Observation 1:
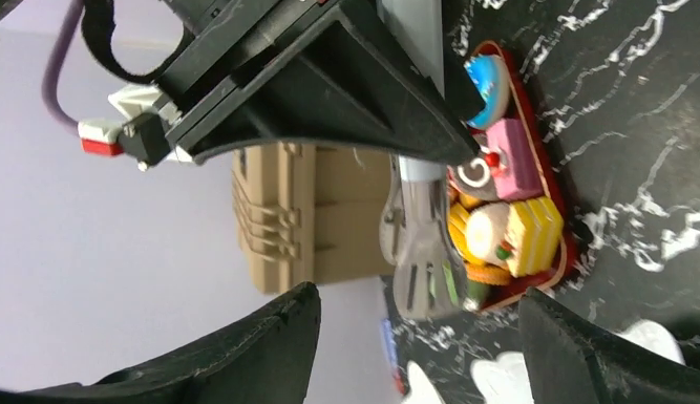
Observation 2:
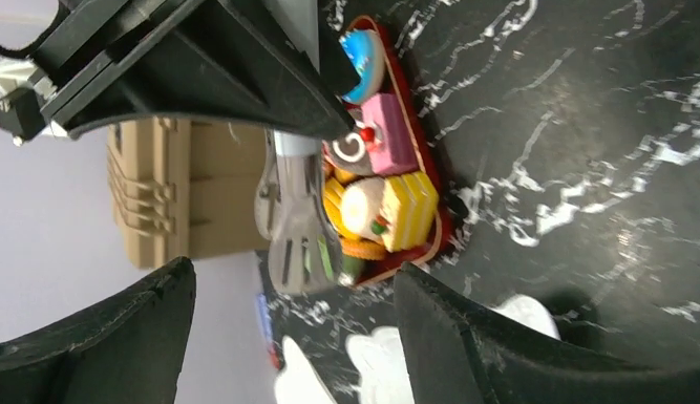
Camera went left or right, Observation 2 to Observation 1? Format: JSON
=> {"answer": "left"}
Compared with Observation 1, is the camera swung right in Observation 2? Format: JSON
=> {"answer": "yes"}
